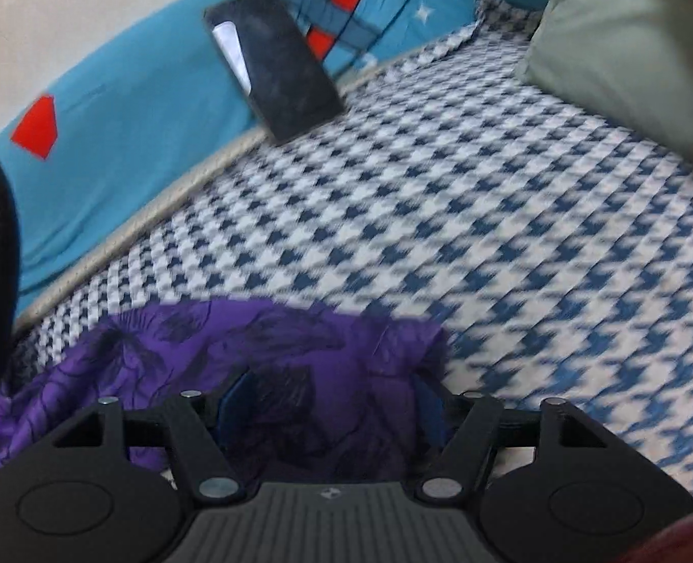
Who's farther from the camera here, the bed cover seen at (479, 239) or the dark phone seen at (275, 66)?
the dark phone
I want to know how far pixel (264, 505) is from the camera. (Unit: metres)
0.052 metres
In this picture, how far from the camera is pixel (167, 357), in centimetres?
20.0 centimetres
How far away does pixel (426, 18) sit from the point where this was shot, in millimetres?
350 millimetres
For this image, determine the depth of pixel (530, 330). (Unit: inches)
6.2 inches
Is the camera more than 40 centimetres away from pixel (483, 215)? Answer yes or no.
no
